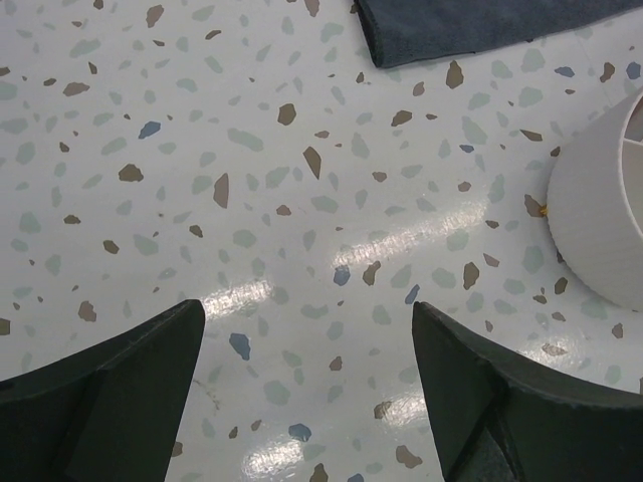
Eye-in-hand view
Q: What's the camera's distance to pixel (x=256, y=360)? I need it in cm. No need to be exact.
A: 28
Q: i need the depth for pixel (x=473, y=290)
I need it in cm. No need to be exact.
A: 29
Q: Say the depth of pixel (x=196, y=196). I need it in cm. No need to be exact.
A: 30
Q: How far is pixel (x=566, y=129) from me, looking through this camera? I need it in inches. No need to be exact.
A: 12
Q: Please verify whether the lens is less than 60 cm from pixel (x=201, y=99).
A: yes
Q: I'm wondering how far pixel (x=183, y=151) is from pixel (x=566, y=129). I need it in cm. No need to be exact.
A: 30
